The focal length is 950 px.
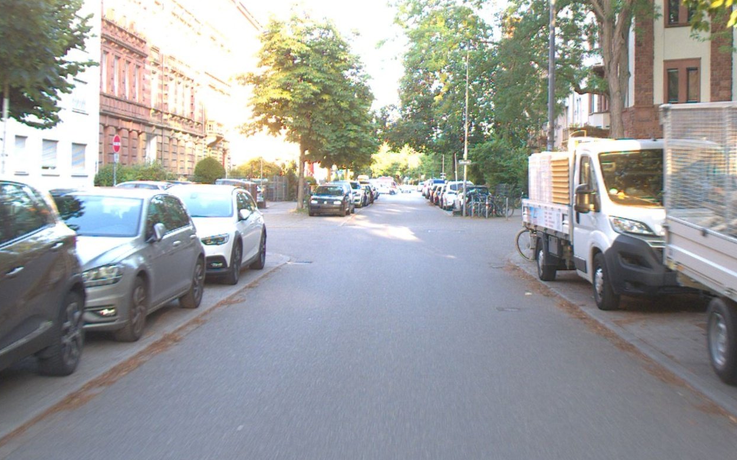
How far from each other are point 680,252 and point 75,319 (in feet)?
16.9

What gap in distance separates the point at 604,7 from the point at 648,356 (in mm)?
34680

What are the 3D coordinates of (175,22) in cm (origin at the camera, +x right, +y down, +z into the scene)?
(-1224, -1258, 6074)

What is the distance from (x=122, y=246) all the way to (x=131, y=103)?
43845 millimetres

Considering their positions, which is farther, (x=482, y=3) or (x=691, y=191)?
(x=482, y=3)

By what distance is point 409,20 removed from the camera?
39.8 m

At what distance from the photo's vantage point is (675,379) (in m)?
7.73

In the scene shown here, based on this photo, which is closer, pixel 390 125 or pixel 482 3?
pixel 482 3

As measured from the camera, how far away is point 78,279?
7.84 meters

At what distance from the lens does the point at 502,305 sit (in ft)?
41.2

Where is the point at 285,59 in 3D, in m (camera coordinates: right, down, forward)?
(-4.06, -7.92, 46.28)

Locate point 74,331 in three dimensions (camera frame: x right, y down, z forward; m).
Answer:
(-2.42, 0.79, 8.09)

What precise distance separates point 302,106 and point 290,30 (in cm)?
356

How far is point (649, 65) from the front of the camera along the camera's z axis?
4862 cm

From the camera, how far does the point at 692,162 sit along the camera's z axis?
26.7 ft

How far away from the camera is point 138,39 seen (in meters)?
52.7

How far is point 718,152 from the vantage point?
24.1 ft

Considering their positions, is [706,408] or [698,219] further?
[698,219]

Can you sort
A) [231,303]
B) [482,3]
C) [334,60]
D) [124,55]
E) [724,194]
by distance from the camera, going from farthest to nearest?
[124,55] → [334,60] → [482,3] → [231,303] → [724,194]

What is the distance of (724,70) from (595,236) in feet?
124

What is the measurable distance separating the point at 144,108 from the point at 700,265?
49.5 m

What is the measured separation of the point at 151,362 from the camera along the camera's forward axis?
8602 millimetres

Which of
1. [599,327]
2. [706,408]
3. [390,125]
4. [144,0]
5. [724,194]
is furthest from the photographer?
[390,125]
